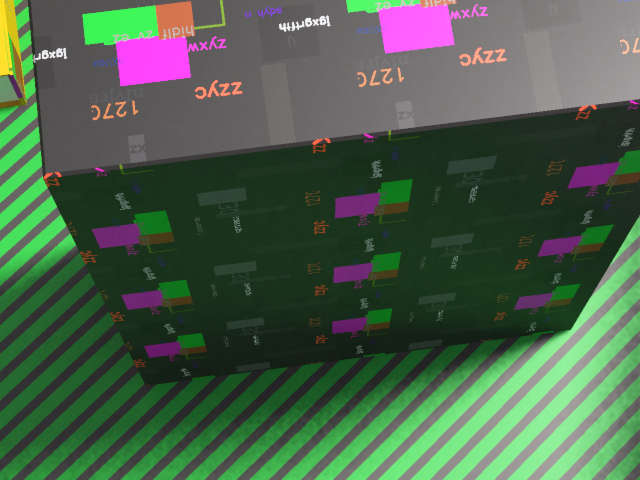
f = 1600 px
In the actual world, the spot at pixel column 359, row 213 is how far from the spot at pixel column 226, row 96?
The vector from the spot at pixel column 359, row 213 to the spot at pixel column 226, row 96 has a length of 64 mm.
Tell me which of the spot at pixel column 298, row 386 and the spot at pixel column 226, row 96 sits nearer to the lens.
Between the spot at pixel column 298, row 386 and the spot at pixel column 226, row 96, the one closer to the camera is the spot at pixel column 226, row 96.
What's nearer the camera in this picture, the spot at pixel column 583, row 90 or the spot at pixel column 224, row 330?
In the depth comparison of the spot at pixel column 583, row 90 and the spot at pixel column 224, row 330, the closer one is the spot at pixel column 583, row 90.
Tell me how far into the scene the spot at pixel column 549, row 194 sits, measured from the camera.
Along the camera's viewing axis, the spot at pixel column 549, row 194 is 424 mm out.
